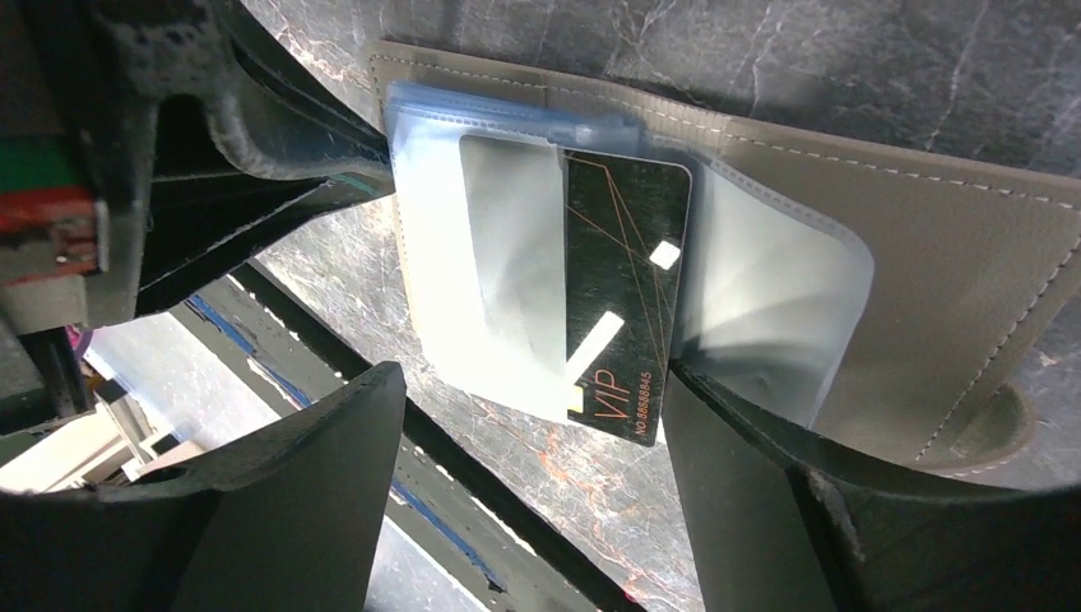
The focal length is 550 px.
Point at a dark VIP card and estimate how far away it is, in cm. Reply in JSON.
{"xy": [629, 194], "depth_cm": 11.7}
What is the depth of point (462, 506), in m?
0.294
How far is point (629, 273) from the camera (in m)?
0.128
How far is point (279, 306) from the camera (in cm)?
29.1
